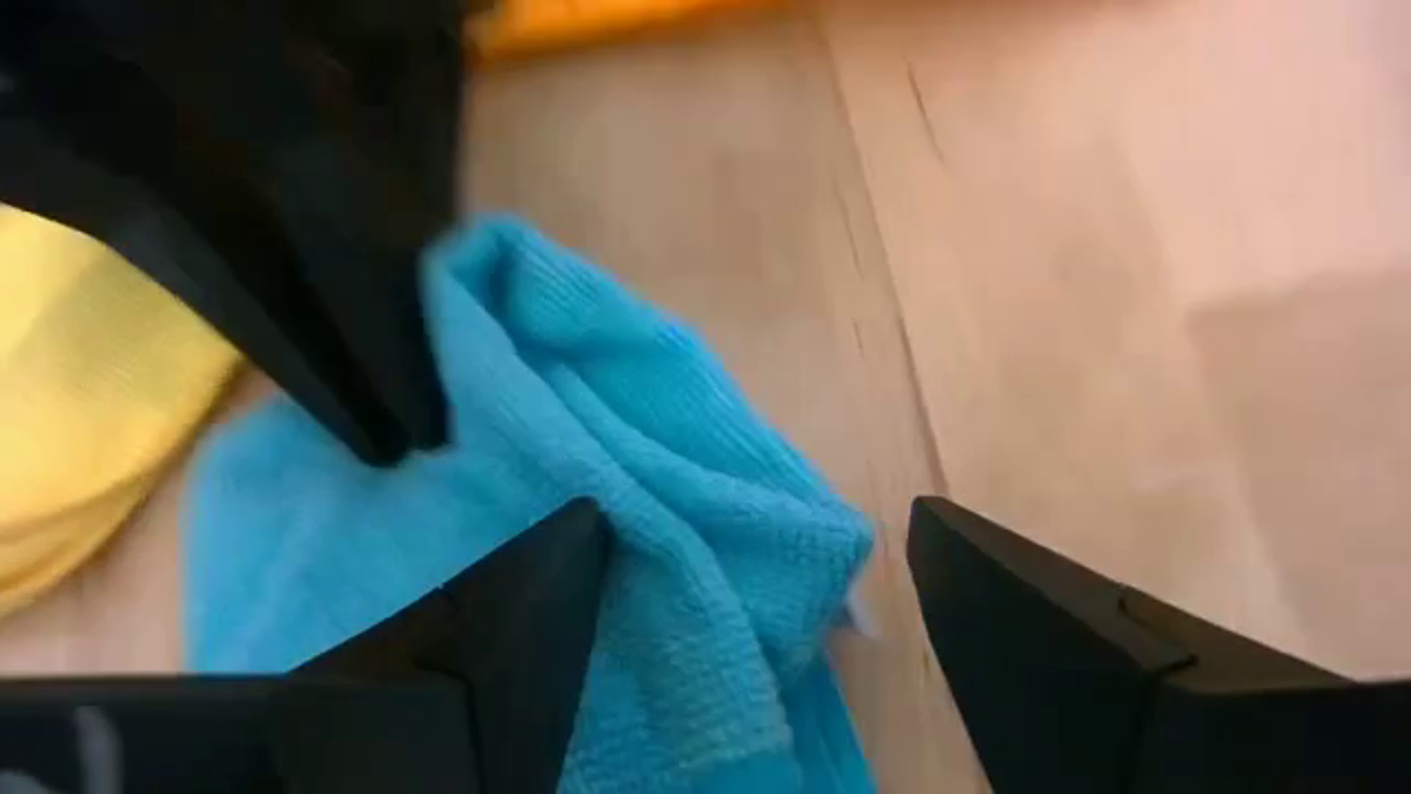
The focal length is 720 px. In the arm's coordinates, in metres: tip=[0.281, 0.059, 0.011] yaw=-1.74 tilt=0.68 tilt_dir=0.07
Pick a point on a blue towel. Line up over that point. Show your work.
Blue towel: at (600, 411)
Going straight down, the gripper lands at: (775, 527)
Gap right in the picture ≈ -0.031 m
Gap up in the picture ≈ 0.021 m
Picture right, in the arm's axes = (cos(yaw), sin(yaw)) = (cos(-1.74), sin(-1.74)) = (-0.168, -0.986)
Picture up, in the arm's axes = (-sin(yaw), cos(yaw)) = (0.986, -0.168)
Move = gap right · picture right + gap up · picture up = -0.031 · (-0.168, -0.986) + 0.021 · (0.986, -0.168) = (0.026, 0.027) m
New position = tip + move = (0.281, 0.059) + (0.026, 0.027) = (0.307, 0.086) m
Length of the move = √(0.026² + 0.027²) = 0.037 m
Lined up to begin with (within 0.02 m)? 0.037 ≥ 0.02, so no
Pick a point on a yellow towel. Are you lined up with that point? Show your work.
Yellow towel: at (115, 362)
Going straight down, the gripper lands at: (775, 527)
Gap right in the picture ≈ -0.153 m
Gap up in the picture ≈ 0.042 m
Picture right, in the arm's axes = (cos(yaw), sin(yaw)) = (cos(-1.74), sin(-1.74)) = (-0.168, -0.986)
Picture up, in the arm's axes = (-sin(yaw), cos(yaw)) = (0.986, -0.168)
Move = gap right · picture right + gap up · picture up = -0.153 · (-0.168, -0.986) + 0.042 · (0.986, -0.168) = (0.067, 0.144) m
New position = tip + move = (0.281, 0.059) + (0.067, 0.144) = (0.348, 0.203) m
Length of the move = √(0.067² + 0.144²) = 0.159 m
Lined up (within 0.02 m)? 0.159 ≥ 0.02, so no
